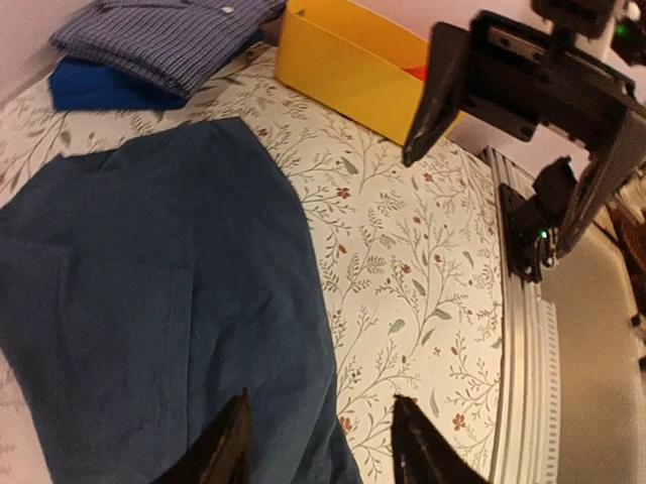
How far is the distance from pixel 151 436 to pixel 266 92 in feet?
1.451

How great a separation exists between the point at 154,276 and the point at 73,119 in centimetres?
23.2

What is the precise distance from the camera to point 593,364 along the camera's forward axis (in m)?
0.428

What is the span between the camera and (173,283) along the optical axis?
10.85 inches

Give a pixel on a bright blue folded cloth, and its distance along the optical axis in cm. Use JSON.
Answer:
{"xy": [102, 86], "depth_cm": 31.8}

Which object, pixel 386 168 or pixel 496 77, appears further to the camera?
pixel 386 168

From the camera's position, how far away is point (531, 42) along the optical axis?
139 mm

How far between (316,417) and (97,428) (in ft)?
0.546

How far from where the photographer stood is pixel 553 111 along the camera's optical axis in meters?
0.162

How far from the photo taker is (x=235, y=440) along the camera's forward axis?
0.075 meters

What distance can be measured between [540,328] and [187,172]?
0.502 meters

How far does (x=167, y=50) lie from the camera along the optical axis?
0.318m

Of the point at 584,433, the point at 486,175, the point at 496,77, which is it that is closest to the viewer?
the point at 496,77

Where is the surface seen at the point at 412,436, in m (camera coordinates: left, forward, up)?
(-0.022, 0.070, -0.047)

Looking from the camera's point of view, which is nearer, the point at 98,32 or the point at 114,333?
the point at 114,333

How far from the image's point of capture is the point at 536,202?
0.465 meters

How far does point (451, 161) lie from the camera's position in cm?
54.8

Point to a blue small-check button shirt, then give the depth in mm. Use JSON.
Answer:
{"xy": [168, 34], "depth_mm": 329}

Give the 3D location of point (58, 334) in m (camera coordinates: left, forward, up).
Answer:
(0.210, 0.213, -0.078)
